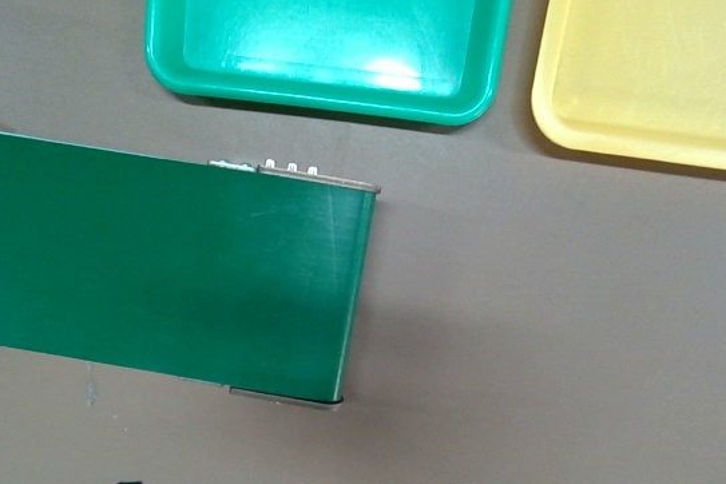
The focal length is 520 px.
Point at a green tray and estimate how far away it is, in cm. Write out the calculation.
Pixel: (407, 54)
Edges: (147, 56), (500, 56)
Size in pixels = 500 − 147 = 353 px
Real size ≈ 25.0 cm
Depth = focal length × real size / size in pixels = 520 × 25.0 / 353 = 36.8 cm
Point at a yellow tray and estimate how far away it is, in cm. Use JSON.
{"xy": [647, 71], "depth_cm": 37.5}
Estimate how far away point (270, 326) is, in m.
0.358
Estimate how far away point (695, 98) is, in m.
0.377
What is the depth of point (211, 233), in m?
0.345
